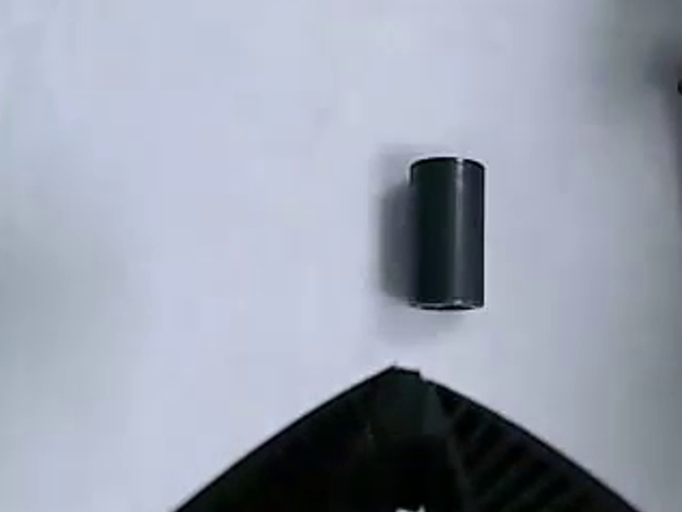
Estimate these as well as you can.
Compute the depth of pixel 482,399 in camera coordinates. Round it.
23 centimeters.
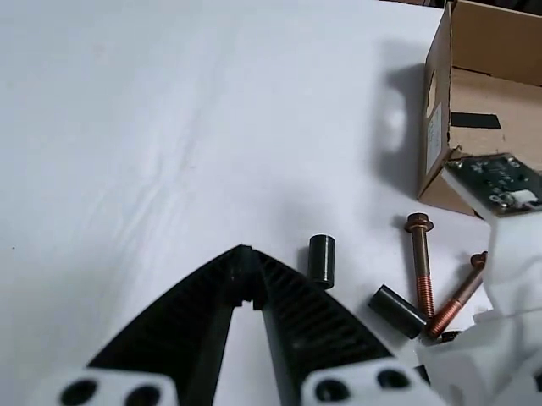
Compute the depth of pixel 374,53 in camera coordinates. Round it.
42 centimeters.
